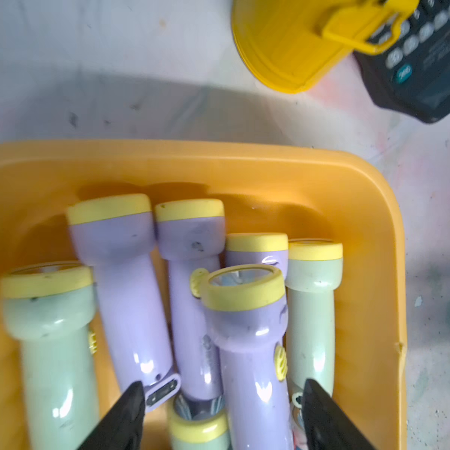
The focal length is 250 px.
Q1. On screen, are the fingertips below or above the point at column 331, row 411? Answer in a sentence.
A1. In the photo, the fingertips are above the point at column 331, row 411.

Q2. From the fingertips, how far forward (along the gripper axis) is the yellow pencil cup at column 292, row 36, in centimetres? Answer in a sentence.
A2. Depth-wise, along the approach, the yellow pencil cup at column 292, row 36 lies in front of the fingers by 12.6 cm.

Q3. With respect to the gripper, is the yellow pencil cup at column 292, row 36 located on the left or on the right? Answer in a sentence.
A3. The yellow pencil cup at column 292, row 36 is positioned to the gripper's right.

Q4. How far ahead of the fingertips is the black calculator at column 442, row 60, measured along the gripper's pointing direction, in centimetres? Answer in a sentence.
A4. To be level with the black calculator at column 442, row 60, the gripper must still advance 20.1 cm.

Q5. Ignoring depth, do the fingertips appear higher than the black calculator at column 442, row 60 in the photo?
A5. No.

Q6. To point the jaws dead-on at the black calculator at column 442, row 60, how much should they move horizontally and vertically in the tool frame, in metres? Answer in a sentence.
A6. The alignment correction needed for the black calculator at column 442, row 60 in the gripper's own frame is 0.192 m to the right and 0.121 m up.

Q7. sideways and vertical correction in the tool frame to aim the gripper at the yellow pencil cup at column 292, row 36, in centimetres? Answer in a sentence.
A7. To center the yellow pencil cup at column 292, row 36 on the tool axis, the gripper moves 4.2 cm to the right and 12.3 cm up.

